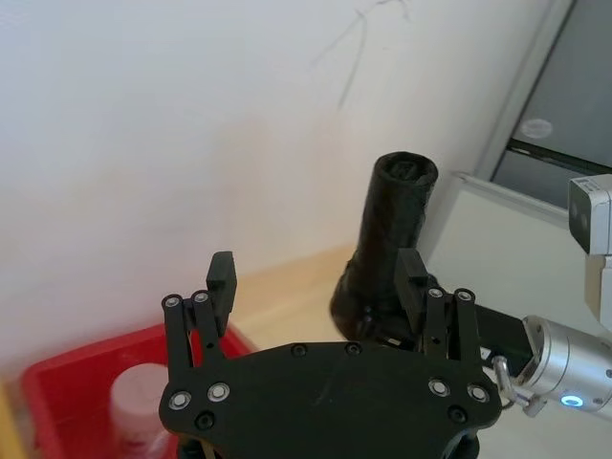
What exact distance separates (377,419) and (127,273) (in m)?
0.318

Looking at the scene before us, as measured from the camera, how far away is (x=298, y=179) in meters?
0.502

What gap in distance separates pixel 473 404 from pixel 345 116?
0.459 meters

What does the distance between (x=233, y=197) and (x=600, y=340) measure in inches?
13.78

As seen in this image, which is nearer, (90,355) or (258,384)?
(258,384)

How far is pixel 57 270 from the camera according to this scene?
0.982 ft

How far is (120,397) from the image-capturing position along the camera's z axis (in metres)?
0.295

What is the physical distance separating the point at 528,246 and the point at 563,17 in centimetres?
64.8

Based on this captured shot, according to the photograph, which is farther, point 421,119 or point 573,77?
point 573,77

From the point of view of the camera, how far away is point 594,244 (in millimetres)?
223

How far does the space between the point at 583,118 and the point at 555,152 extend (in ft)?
0.371

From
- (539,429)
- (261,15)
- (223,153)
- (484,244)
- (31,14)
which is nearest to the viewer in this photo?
(31,14)

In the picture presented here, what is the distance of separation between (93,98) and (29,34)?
5.0cm

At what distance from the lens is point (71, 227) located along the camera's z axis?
0.961 ft

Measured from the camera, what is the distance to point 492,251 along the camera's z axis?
99.8 cm

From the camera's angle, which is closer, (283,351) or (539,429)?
(283,351)

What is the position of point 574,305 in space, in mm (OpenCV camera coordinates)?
(648, 181, 897)

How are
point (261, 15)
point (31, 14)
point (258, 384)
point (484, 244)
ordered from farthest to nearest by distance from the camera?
point (484, 244) > point (261, 15) > point (31, 14) > point (258, 384)

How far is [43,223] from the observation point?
0.904 ft

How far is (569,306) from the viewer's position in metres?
0.903

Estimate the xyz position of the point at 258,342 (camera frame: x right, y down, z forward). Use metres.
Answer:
(-0.066, 0.159, 0.533)

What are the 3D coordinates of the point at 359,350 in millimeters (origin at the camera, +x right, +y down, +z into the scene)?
(17, 37, 117)

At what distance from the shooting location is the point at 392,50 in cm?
51.8
